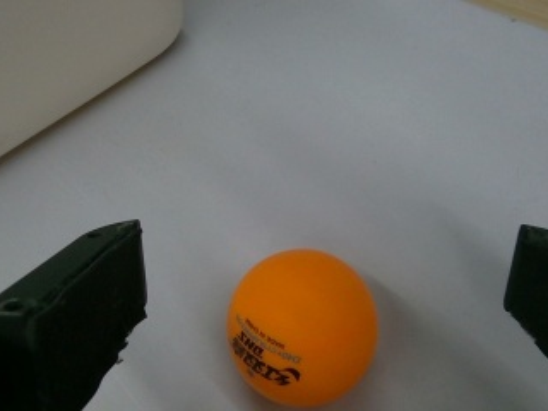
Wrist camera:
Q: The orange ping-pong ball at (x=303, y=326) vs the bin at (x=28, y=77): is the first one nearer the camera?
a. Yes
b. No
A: a. Yes
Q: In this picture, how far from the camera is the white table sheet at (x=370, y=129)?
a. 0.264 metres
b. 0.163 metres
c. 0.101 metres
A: b. 0.163 metres
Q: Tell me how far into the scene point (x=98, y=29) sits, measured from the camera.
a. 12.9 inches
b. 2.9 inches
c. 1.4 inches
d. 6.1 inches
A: d. 6.1 inches
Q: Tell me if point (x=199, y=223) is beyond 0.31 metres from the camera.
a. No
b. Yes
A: a. No
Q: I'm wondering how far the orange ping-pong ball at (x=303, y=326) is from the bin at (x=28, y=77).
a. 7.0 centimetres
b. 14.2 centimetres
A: b. 14.2 centimetres
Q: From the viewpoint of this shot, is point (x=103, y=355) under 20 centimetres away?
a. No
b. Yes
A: b. Yes
